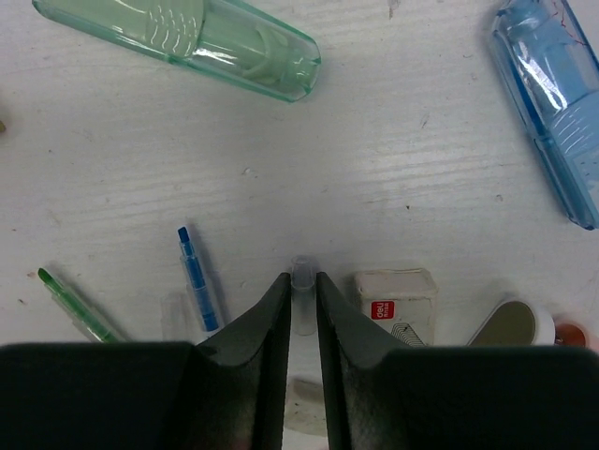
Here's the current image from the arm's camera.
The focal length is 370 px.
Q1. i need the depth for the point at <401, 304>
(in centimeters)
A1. 13.7cm

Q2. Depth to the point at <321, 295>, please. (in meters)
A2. 0.117m

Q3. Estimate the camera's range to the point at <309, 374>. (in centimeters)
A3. 17.0cm

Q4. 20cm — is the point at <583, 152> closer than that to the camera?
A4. yes

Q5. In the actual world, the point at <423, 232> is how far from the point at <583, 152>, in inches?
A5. 2.3in

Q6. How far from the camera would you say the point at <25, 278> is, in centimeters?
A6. 15.1cm

